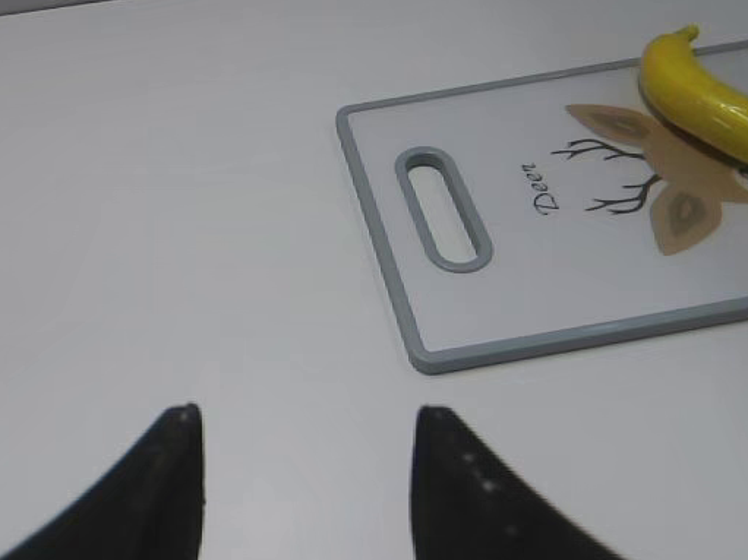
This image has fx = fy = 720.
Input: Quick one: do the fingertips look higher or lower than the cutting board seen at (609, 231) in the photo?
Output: lower
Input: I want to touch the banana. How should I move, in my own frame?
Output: right by 10.0 in; up by 0.3 in; forward by 14.3 in
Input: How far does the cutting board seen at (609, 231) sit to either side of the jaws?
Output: right by 7.3 in
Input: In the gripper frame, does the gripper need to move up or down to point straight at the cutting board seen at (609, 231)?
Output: down
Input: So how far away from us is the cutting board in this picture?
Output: approx. 17.0 in
